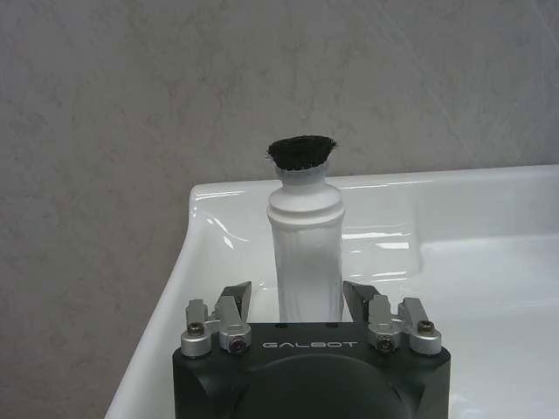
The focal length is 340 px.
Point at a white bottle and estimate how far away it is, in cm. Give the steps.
Location: (306, 209)
Endpoints: (273, 242), (341, 242)
Size in pixels = 341 − 273 = 68 px
True size ≈ 3.4 cm
Depth = focal length × true size ÷ size in pixels = 340 × 3.4 ÷ 68 = 17.0 cm
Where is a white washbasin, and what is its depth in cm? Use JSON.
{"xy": [465, 240], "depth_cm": 34.8}
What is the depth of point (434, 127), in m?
0.332
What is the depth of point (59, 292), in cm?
40.5
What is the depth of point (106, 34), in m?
0.289
